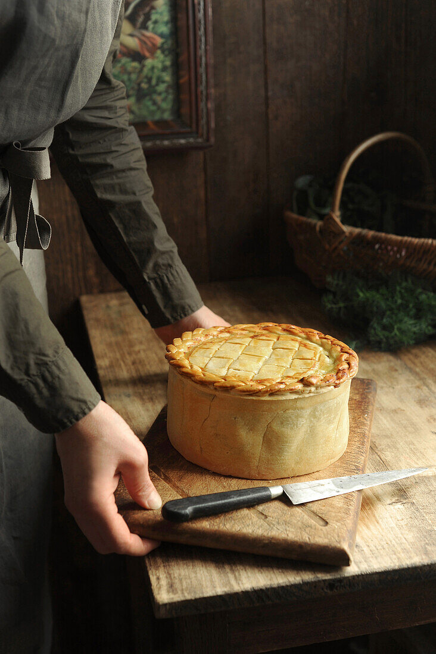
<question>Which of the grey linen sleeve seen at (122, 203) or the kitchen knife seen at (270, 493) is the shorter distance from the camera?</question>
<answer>kitchen knife</answer>
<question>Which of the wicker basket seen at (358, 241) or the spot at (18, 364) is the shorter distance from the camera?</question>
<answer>spot at (18, 364)</answer>
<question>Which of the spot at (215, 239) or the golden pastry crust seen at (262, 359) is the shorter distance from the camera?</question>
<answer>golden pastry crust seen at (262, 359)</answer>
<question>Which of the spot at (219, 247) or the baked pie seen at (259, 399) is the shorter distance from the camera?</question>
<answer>baked pie seen at (259, 399)</answer>
